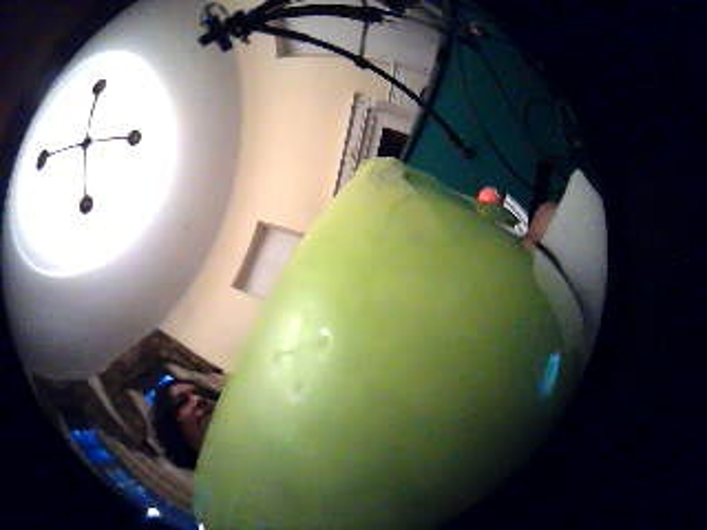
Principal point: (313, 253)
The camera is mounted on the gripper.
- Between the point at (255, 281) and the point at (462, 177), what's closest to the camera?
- The point at (462, 177).
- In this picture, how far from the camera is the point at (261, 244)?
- 3.69 meters.
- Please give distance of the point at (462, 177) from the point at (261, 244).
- 3.68 meters.
